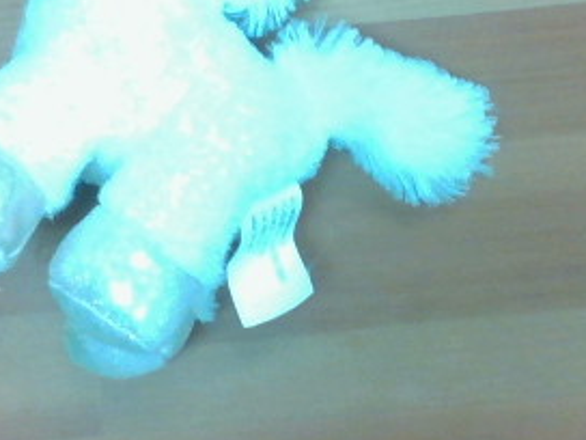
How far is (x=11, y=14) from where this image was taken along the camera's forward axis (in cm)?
45.3

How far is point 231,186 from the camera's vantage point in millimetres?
408

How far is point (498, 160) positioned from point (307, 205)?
0.068m

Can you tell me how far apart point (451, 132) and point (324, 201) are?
0.050 meters

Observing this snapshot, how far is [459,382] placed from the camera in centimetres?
45.1

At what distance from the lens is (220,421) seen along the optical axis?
45.4cm

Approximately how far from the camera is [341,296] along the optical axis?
0.451 m

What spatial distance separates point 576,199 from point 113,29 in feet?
0.553

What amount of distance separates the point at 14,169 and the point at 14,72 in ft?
0.105

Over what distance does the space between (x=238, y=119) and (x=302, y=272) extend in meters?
0.058

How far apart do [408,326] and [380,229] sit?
0.113 ft

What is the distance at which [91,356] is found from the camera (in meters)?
0.412

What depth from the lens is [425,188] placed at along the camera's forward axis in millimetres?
438

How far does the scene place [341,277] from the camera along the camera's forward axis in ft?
1.480

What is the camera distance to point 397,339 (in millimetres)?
451

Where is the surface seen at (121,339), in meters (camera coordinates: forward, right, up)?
(0.395, -0.051, -0.036)

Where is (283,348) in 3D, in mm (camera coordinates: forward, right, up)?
(453, -3, -44)

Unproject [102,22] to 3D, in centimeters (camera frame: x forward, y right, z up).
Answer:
(39.8, -5.9, 6.1)
